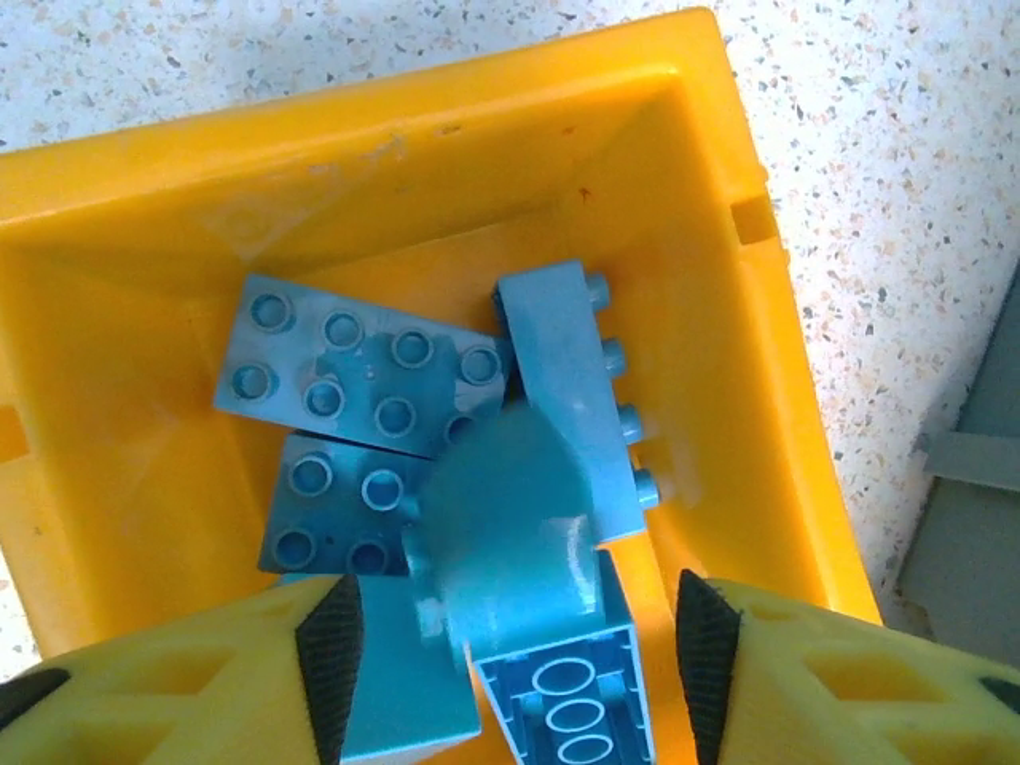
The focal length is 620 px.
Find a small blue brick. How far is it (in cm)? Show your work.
Location: (568, 700)
Edge pixels: (493, 702), (638, 653)
Apparent size = √((638 − 493)² + (702 − 653)²) = 153 px
True size ≈ 2.9 cm
Depth = focal length × true size ÷ apparent size = 620 × 2.9 ÷ 153 = 11.8 cm
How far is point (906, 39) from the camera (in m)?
0.19
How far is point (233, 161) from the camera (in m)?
0.09
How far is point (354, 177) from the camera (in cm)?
10.2
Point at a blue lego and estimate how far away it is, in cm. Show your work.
Location: (321, 362)
Edge pixels: (231, 339), (497, 410)
Apparent size = √((497 − 231)² + (410 − 339)²) = 275 px
True size ≈ 5.8 cm
Depth = focal length × true size ÷ apparent size = 620 × 5.8 ÷ 275 = 13.1 cm
